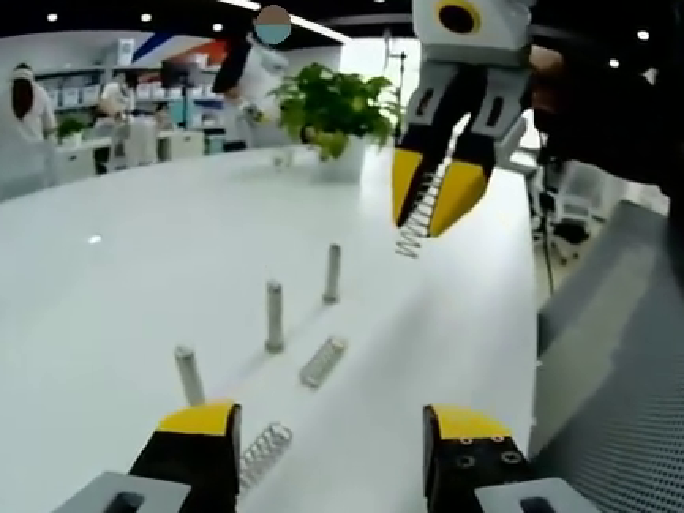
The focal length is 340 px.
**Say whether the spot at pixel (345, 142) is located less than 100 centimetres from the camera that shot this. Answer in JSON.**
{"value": true}

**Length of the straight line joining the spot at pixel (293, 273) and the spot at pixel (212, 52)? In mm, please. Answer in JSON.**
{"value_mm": 5192}

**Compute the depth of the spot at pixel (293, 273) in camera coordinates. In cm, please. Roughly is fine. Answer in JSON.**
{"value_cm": 38}

